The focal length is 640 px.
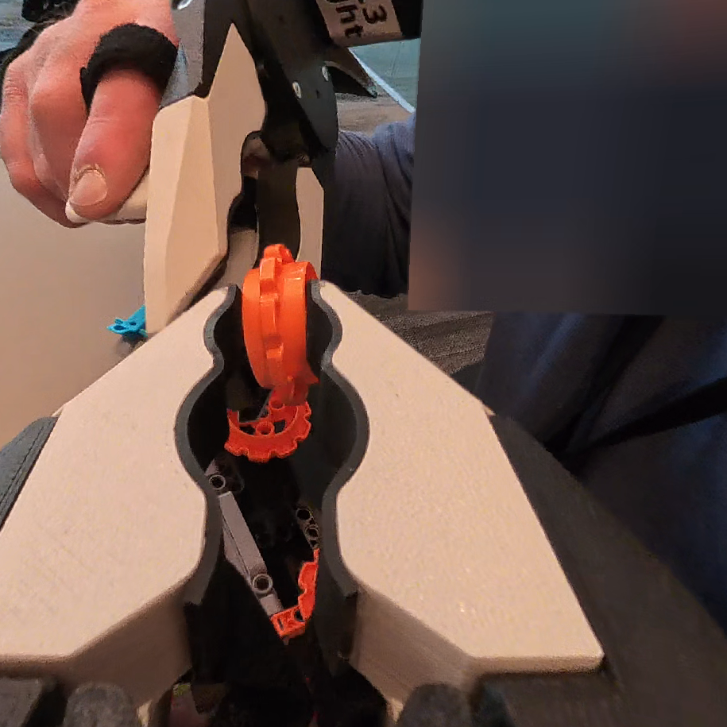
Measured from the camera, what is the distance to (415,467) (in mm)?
87

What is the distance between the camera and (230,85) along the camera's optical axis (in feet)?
0.581

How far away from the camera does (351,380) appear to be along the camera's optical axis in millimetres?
102

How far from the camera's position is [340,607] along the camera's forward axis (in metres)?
0.071

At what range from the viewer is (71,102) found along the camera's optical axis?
189mm

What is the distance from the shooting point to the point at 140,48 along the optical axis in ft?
0.576

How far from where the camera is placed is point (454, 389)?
0.103 meters

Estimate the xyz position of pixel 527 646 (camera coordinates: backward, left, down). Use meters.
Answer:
(-0.067, -0.016, 0.028)

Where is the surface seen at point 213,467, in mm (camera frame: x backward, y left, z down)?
(-268, 66, 45)

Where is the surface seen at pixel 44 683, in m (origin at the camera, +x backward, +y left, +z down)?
(-0.058, 0.031, 0.031)

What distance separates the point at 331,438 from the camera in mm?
104

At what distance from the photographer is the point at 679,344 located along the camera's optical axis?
1.069 ft
